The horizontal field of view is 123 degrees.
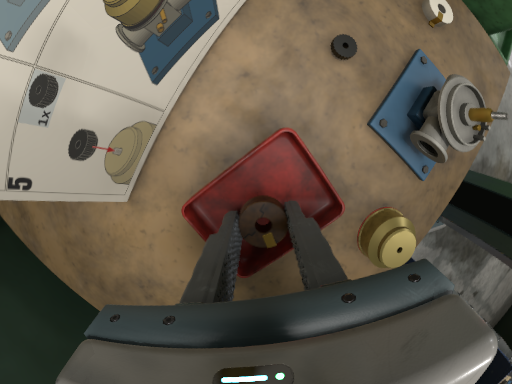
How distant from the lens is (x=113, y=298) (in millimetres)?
287

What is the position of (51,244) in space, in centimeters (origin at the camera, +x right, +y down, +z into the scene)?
(-31.5, 8.1, 26.7)

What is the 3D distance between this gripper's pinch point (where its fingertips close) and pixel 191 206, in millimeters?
81

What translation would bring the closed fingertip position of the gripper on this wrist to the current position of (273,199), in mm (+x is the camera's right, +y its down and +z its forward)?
(8, -17, -9)

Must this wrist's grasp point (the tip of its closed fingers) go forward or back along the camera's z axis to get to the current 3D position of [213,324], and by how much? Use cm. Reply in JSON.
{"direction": "back", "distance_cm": 14.2}

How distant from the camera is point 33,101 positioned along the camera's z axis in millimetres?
105

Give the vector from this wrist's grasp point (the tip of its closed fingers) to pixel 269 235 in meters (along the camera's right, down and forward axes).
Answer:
(0.005, 0.012, -0.013)

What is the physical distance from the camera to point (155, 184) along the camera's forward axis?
242 mm

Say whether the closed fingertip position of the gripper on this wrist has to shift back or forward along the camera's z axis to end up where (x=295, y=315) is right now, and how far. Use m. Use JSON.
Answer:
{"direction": "back", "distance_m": 0.144}

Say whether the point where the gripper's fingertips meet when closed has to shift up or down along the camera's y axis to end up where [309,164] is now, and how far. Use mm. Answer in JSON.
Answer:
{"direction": "up", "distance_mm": 50}

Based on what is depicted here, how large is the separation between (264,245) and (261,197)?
0.040 meters

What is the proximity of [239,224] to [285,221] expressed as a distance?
0.037 m

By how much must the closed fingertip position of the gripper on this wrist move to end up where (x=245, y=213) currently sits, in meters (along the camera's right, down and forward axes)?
(-0.015, -0.006, -0.017)

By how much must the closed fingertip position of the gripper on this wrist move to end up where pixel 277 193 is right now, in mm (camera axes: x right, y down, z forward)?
(16, -22, 34)

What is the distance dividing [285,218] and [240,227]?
0.122 feet

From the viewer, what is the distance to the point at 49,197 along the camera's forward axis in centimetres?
15.6

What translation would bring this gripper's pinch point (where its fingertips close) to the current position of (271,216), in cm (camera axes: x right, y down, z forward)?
(0.6, -0.4, -1.7)

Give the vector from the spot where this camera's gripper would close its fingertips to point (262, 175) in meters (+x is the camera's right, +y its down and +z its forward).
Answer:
(0.000, -0.040, 0.029)

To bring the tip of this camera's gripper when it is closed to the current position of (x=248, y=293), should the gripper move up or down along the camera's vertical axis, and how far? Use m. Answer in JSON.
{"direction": "down", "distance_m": 0.102}

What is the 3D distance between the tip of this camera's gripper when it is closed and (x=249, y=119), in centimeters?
9.6
